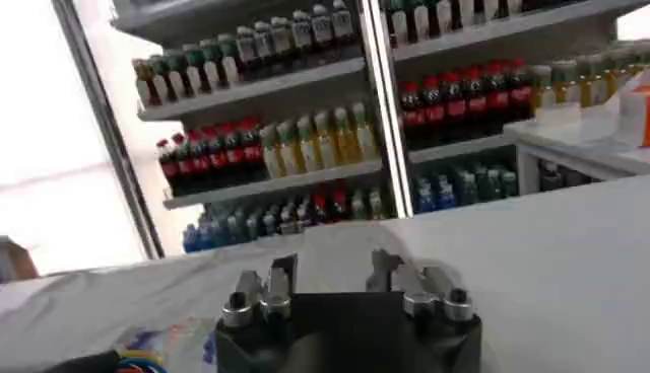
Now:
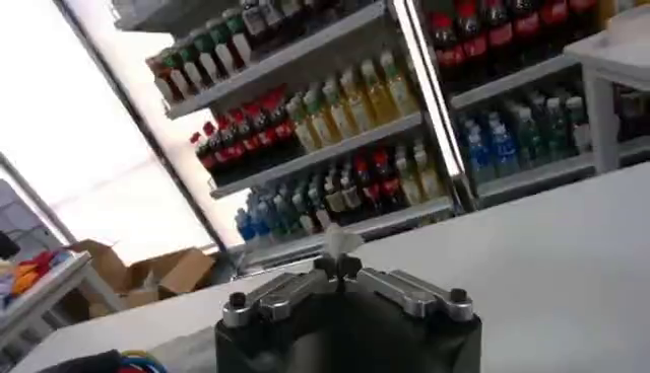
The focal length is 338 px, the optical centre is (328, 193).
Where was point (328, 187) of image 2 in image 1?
[284, 216]
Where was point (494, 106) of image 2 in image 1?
[443, 171]
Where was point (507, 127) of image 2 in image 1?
[453, 188]
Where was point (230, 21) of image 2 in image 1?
[223, 44]
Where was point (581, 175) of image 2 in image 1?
hidden
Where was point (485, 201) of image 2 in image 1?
hidden
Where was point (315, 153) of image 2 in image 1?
[278, 180]
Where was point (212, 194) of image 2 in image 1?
[165, 203]
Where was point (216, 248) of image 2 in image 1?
hidden
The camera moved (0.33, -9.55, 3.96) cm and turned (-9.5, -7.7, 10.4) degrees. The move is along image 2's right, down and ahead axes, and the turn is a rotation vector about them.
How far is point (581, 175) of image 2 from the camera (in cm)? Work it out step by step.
Same point in image 1: hidden, so can't triangulate
Depth by eye ≈ 102.4 cm
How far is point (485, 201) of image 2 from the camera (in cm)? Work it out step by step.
Same point in image 1: hidden, so can't triangulate
Depth by eye ≈ 110.4 cm
